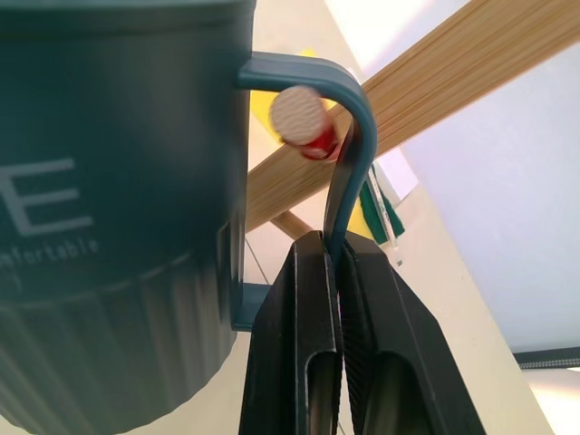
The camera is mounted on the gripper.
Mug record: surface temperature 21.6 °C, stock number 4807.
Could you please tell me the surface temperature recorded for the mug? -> The mug's recorded surface temperature is 21.6 °C.
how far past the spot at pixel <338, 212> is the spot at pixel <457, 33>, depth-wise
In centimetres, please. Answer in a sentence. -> Seen from the camera, the spot at pixel <457, 33> lies further off than the spot at pixel <338, 212> by about 2.1 cm.
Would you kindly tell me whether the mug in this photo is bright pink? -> No, the mug is a dark teal colour.
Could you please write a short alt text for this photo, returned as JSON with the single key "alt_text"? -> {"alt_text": "Close-up of black gripper fingers at the handle of a dark teal mug, with a wooden bar and a pale surface behind it."}
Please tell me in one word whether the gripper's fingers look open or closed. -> Closed
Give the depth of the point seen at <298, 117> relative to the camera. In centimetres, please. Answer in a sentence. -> In this image, the depth of the point seen at <298, 117> is roughly 6.9 cm.
